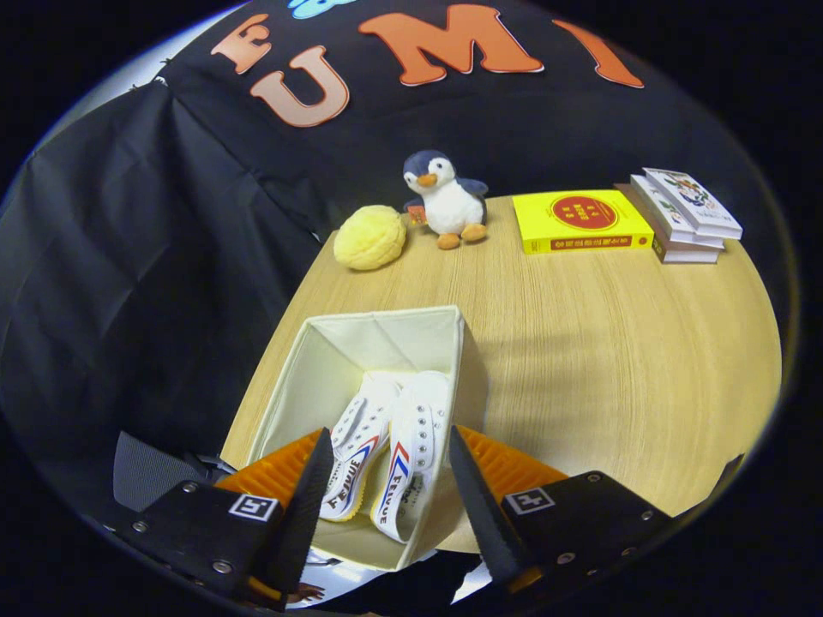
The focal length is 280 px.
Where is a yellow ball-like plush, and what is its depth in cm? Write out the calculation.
Location: (369, 237)
Edge pixels: (334, 238), (405, 238)
Span in the image = 405 − 334 = 71 px
Physical span ≈ 15.2 cm
Distance from the camera = focal length × physical span / span in the image = 280 × 15.2 / 71 = 59.9 cm
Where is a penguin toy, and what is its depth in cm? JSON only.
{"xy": [446, 200], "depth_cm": 49.8}
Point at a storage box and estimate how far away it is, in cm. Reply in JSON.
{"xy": [308, 377], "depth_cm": 32.0}
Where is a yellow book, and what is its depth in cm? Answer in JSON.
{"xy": [577, 221], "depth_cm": 40.3}
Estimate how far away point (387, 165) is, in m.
0.716
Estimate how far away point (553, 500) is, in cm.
6.0
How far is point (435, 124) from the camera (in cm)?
54.2
